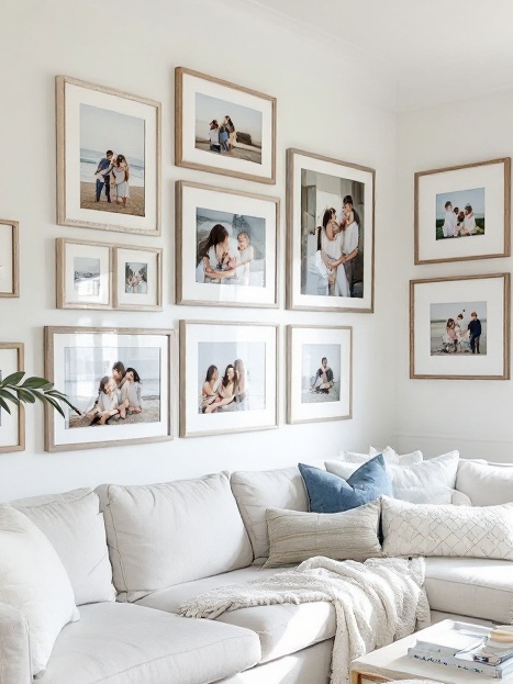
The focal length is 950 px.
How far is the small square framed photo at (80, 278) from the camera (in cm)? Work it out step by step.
Endpoints: (83, 242), (83, 309)
True size ≈ 26.4 cm
Size in the image = 309 - 242 = 67 px
Depth = focal length × true size / size in the image = 950 × 26.4 / 67 = 374.3 cm
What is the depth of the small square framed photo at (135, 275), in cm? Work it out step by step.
Endpoints: (136, 247), (136, 310)
True size ≈ 26.4 cm
Size in the image = 310 - 247 = 63 px
Depth = focal length × true size / size in the image = 950 × 26.4 / 63 = 398.1 cm
